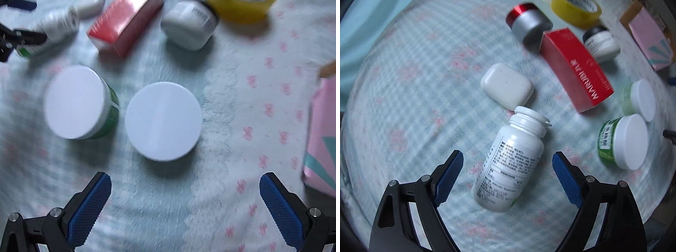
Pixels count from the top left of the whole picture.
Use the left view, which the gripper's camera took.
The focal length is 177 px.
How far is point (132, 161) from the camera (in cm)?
18.0
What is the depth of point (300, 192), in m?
0.180
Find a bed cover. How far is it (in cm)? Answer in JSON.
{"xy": [170, 228], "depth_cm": 17.3}
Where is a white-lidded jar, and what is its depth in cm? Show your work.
Pixel: (163, 120)
Opposite edges: (163, 81), (163, 162)
Span in the image = 162 − 81 = 81 px
Physical span ≈ 6.9 cm
Depth = focal length × physical span ÷ span in the image = 177 × 6.9 ÷ 81 = 15.1 cm
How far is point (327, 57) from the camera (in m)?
0.194
